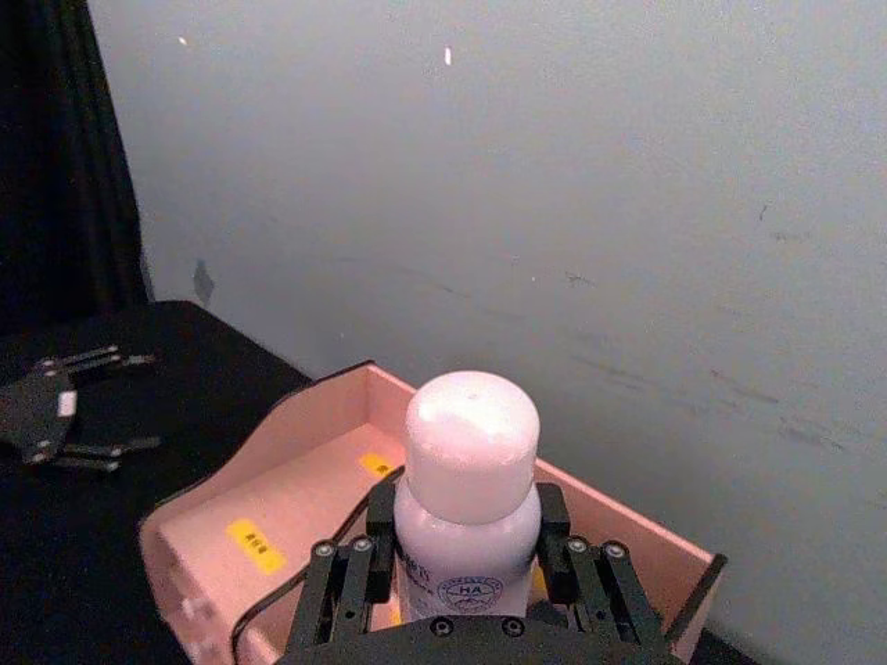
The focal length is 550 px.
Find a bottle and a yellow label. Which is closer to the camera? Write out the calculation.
Bottle: at (466, 499), depth: about 12.8 cm
Yellow label: at (241, 529), depth: about 34.2 cm
Comparison: 12.8 < 34.2
Answer: bottle
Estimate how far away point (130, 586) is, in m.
0.397
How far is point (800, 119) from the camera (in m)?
0.273
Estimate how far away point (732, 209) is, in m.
0.306
